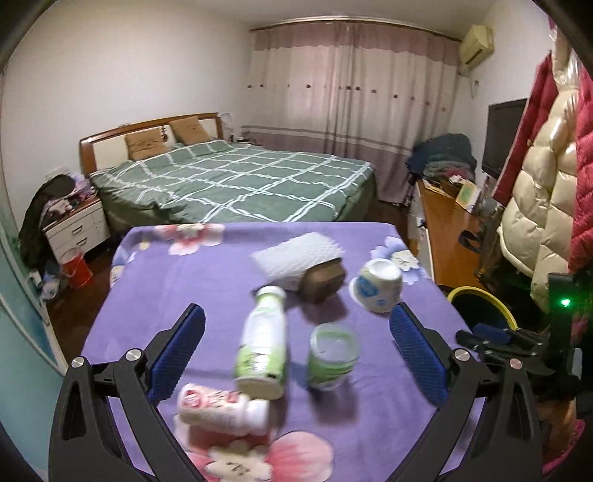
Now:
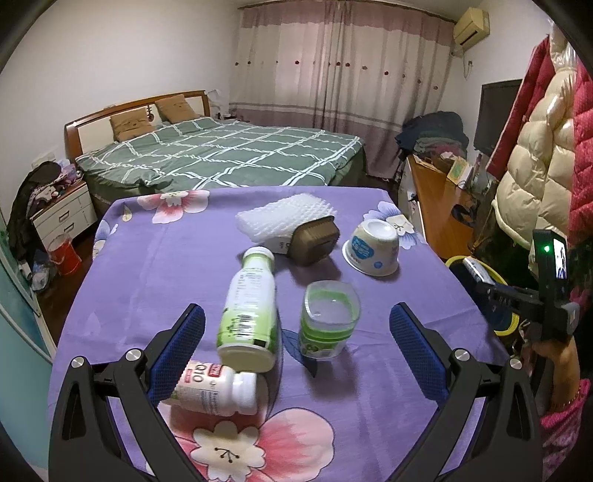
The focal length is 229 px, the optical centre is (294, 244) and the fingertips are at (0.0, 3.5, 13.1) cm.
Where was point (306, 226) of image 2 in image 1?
[315, 268]
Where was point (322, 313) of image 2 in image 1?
[328, 352]
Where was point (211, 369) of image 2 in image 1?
[229, 396]
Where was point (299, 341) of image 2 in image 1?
[306, 373]
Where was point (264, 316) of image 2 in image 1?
[276, 353]
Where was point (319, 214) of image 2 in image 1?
[328, 254]
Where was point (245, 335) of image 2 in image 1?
[258, 369]
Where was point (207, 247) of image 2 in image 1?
[223, 282]
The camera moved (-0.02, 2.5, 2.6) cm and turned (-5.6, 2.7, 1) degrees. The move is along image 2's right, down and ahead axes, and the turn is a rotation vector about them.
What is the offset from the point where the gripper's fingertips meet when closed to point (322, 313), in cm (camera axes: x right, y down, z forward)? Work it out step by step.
Same point in image 1: (328, 352)
Lens distortion: too large to triangulate
Depth ≈ 17.8 cm
Right of the camera ≈ 2.3 cm
Down from the camera ≈ 5.6 cm
From the fingertips = (right, down, depth) - fingertips = (2.3, 5.6, 17.8) - (0.0, 3.5, 13.1) = (2.3, 2.1, 4.7) cm
Between the fingers? no
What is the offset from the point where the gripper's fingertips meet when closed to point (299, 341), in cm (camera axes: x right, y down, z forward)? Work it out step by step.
Same point in image 1: (306, 373)
Lens distortion: too large to triangulate
Depth ≈ 21.0 cm
Right of the camera ≈ 0.5 cm
Down from the camera ≈ 9.5 cm
From the fingertips = (right, down, depth) - fingertips = (0.5, 9.5, 21.0) - (0.0, 3.5, 13.1) = (0.5, 6.0, 7.9) cm
Between the fingers? no
